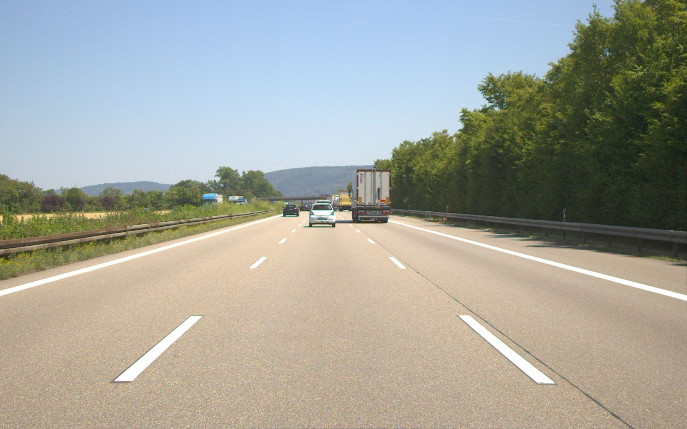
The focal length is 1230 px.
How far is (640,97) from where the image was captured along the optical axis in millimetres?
44370

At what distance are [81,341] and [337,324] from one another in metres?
3.41

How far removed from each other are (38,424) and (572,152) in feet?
174

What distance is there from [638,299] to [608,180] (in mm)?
31184

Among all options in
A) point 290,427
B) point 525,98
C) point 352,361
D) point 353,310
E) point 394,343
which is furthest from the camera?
point 525,98

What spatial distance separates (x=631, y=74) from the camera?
48.6 m

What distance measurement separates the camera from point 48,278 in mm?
23950

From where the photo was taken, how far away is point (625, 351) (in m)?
12.3

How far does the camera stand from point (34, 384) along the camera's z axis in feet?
33.3

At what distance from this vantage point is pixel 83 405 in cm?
924

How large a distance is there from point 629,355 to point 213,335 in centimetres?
462

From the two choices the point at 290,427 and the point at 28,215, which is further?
the point at 28,215

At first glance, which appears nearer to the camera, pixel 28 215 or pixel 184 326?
pixel 184 326

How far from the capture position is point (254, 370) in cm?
1109

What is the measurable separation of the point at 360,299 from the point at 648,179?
26.7 meters

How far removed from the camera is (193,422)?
845cm

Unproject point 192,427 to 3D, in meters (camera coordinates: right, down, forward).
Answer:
(-1.01, 1.46, 8.30)

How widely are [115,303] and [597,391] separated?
9.82 meters

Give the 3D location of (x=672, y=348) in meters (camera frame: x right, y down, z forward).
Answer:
(3.47, 1.44, 12.83)

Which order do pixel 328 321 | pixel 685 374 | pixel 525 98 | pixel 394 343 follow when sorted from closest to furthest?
pixel 685 374 → pixel 394 343 → pixel 328 321 → pixel 525 98

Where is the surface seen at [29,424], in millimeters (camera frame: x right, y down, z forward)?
(-2132, 1456, 8384)

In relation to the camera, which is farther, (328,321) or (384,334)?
(328,321)

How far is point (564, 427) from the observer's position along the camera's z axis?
325 inches
